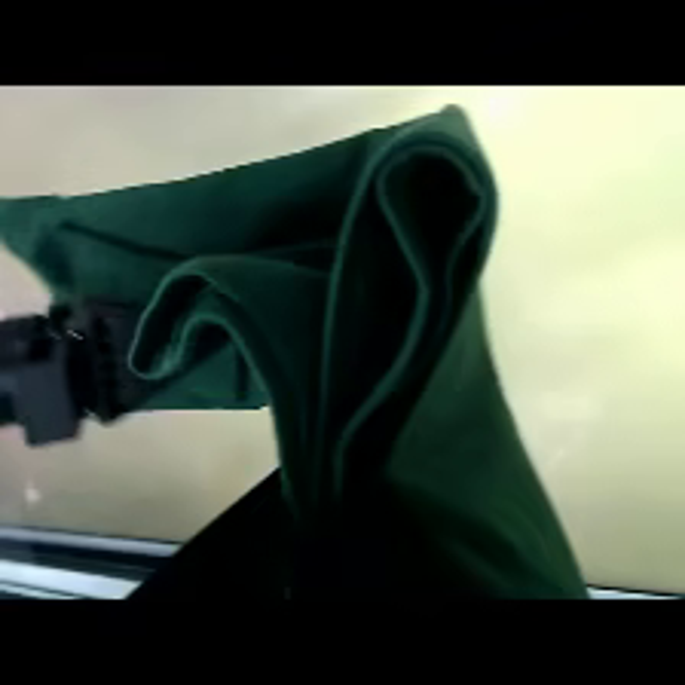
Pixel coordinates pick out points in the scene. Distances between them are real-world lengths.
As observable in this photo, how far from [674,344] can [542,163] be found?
0.115 m

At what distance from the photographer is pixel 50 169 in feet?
1.831

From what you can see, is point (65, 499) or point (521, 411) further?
point (65, 499)

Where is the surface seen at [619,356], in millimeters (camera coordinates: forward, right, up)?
(375, 172, 13)

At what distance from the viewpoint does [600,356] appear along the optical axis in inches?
14.96

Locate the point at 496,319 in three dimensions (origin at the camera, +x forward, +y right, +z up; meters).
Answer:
(0.403, 0.115, 0.035)

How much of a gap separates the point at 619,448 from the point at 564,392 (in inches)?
1.64

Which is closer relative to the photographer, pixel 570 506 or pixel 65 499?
pixel 570 506

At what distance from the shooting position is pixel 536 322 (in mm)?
393

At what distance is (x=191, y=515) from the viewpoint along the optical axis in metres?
0.597

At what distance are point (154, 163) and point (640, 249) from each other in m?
0.325

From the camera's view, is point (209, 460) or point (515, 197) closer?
point (515, 197)

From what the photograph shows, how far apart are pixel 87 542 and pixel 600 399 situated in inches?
19.72

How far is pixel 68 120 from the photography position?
0.530 meters

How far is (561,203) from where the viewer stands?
368mm

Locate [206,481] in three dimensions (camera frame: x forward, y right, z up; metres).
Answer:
(0.575, -0.075, -0.083)

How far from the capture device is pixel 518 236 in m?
0.384

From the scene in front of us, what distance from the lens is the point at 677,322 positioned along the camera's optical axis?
355 millimetres

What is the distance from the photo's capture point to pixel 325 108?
419 mm

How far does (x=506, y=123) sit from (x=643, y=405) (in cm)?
16.6
